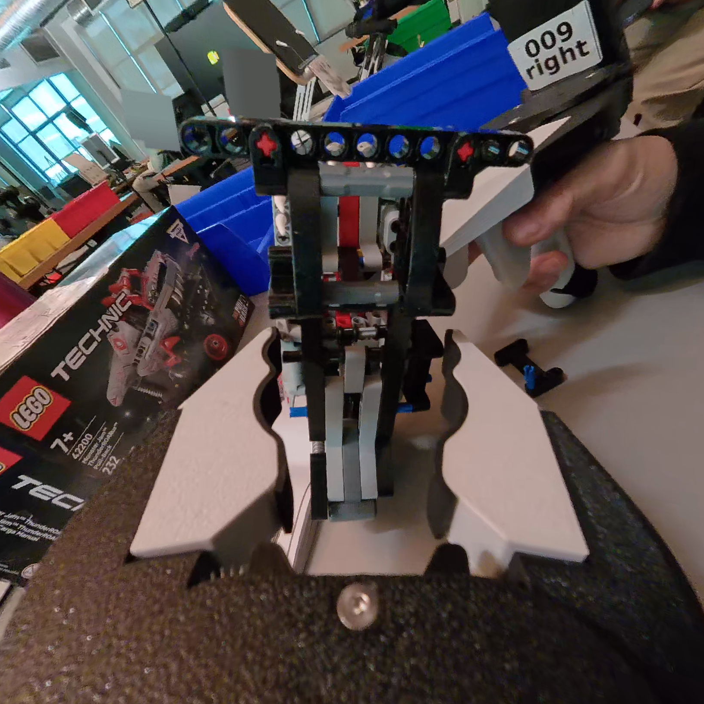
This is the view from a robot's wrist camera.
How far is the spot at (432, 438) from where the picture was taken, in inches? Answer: Its depth is about 8.5 inches.
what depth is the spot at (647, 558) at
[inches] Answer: About 2.2 inches from the camera.
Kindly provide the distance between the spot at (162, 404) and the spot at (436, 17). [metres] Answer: Around 1.560 metres, point to point.
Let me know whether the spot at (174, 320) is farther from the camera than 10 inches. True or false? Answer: true
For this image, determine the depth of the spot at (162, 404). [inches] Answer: Depth: 11.6 inches.
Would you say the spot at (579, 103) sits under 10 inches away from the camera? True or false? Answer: true
